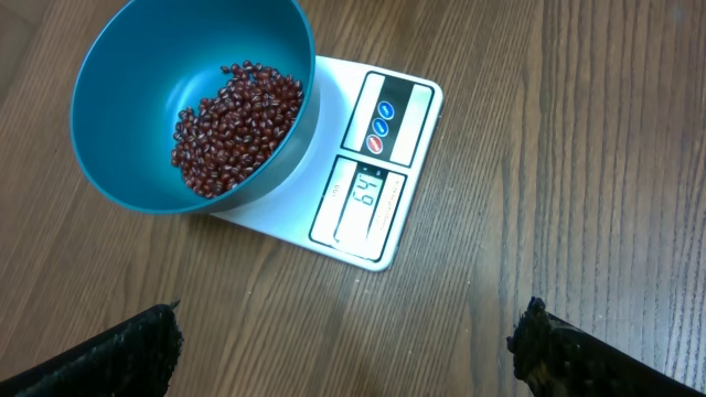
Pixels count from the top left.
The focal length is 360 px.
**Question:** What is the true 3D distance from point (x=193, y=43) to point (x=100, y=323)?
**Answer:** Looks like 24.9cm.

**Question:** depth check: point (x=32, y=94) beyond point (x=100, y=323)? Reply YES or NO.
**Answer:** YES

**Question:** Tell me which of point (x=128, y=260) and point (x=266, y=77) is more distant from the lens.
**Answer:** Probably point (x=128, y=260).

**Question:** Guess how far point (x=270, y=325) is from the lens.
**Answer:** The camera is 27.4cm from point (x=270, y=325).

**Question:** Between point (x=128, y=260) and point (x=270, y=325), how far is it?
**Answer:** 14.9cm

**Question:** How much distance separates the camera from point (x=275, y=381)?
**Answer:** Its depth is about 26.3cm.

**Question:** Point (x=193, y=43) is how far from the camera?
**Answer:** Estimated at 27.8cm.

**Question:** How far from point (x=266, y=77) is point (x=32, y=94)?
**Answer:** My estimate is 32.0cm.

